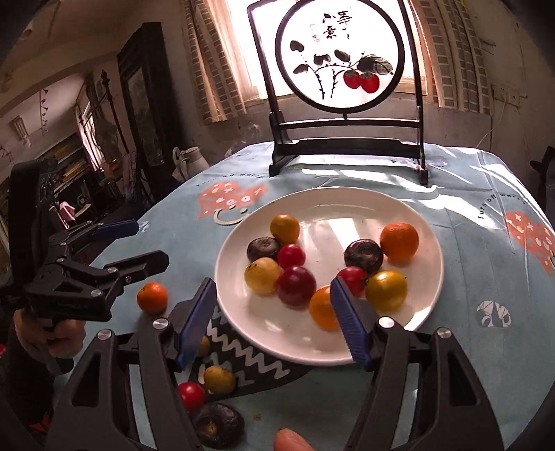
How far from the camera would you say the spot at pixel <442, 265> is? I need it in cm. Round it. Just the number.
16
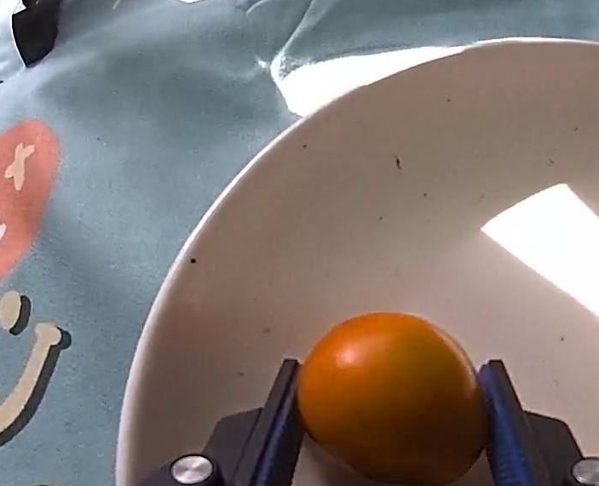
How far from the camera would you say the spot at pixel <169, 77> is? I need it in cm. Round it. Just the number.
20
